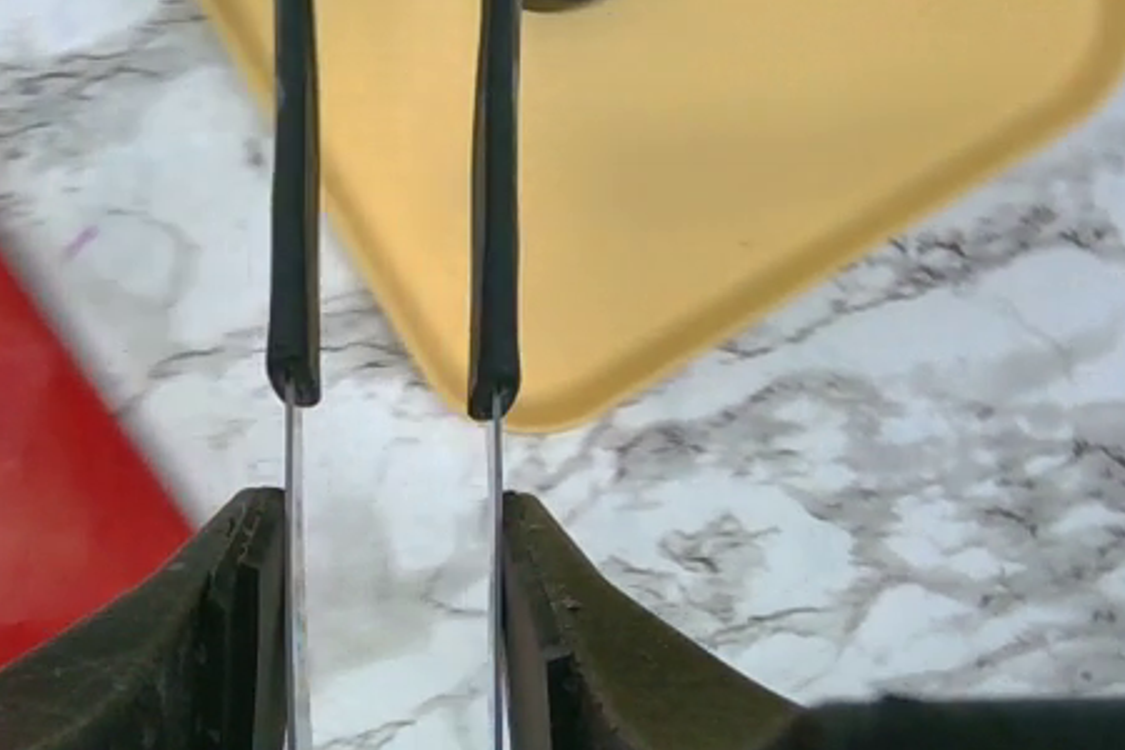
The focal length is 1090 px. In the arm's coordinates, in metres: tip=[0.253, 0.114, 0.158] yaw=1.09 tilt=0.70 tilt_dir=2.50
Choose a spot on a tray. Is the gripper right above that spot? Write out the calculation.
Tray: pixel (813, 73)
Where the gripper would land: (345, 351)
Error right in the image ~ 0.127 m
Error up in the image ~ 0.072 m
Image right, in the arm's axes = (cos(yaw), sin(yaw)) = (cos(1.09), sin(1.09)) = (0.462, 0.887)
Image up, in the arm's axes = (-sin(yaw), cos(yaw)) = (-0.887, 0.462)
Move = error right * image right + error up * image up = 0.127 * (0.462, 0.887) + 0.072 * (-0.887, 0.462) = (-0.005, 0.146) m
New position = tip + move = (0.253, 0.114) + (-0.005, 0.146) = (0.248, 0.260) m
Length of the move = sqrt((-0.005)**2 + 0.146**2) = 0.146 m
Lined up (within 0.02 m)? 0.146 >= 0.02, so no
